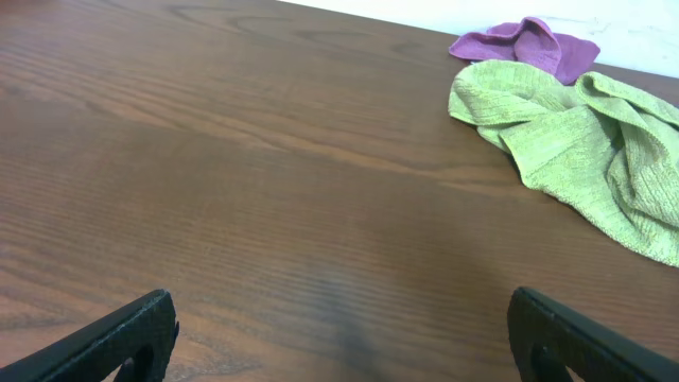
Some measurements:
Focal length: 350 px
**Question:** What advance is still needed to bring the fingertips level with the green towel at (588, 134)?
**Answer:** Around 0.238 metres.

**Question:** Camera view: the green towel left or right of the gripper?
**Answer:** Right.

